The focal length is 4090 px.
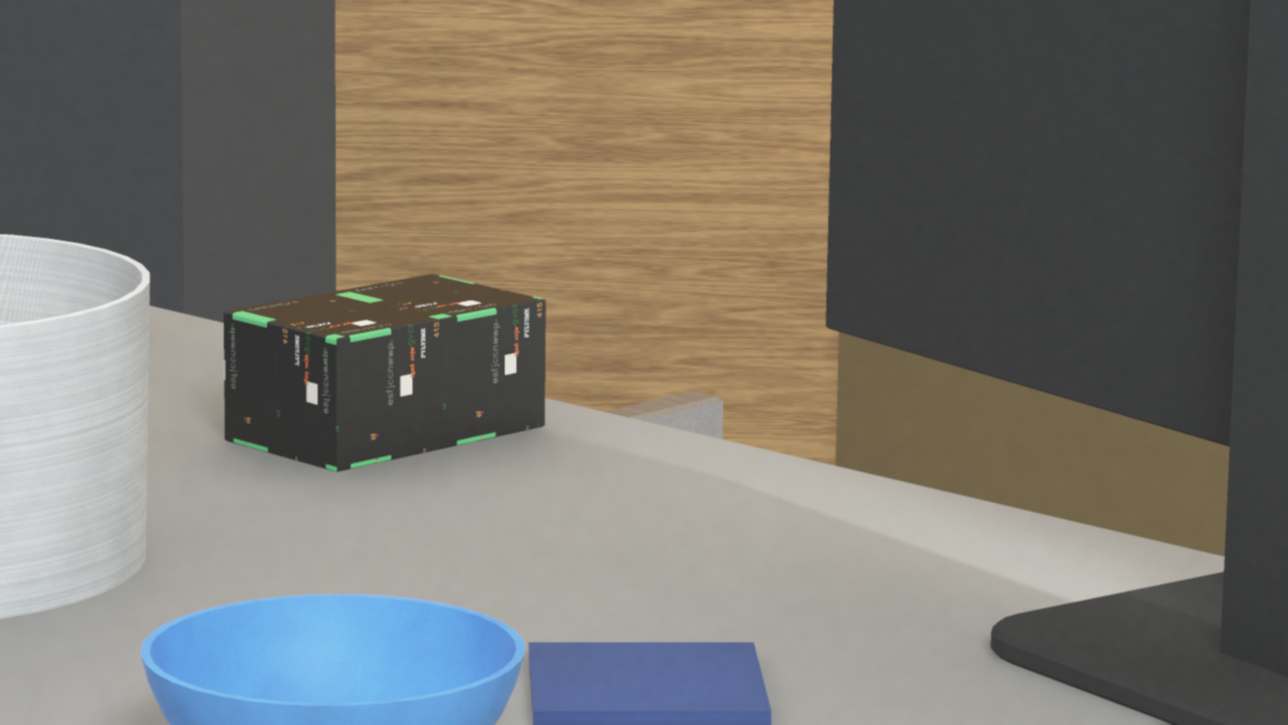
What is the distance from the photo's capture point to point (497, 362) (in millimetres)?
1856

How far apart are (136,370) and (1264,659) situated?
455 mm

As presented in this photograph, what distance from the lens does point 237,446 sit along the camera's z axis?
72.47 inches

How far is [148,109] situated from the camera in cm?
332.7

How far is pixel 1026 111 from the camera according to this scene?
160.8cm

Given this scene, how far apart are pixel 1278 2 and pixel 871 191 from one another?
0.926 feet

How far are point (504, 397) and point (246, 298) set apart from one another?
1.545m

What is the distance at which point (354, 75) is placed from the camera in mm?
4199

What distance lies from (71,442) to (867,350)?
268.2cm

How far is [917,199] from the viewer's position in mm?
1670

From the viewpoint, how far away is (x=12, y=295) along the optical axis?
1.720m

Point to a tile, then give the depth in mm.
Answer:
(647, 684), 1480 mm

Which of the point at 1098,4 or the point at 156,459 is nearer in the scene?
the point at 1098,4

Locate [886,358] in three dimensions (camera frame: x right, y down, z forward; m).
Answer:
(0.249, -0.004, 4.205)

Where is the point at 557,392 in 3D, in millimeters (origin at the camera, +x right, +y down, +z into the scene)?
(-91, 31, 4269)

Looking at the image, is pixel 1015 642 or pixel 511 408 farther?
pixel 511 408

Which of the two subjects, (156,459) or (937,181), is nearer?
(937,181)

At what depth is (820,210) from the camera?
4220mm
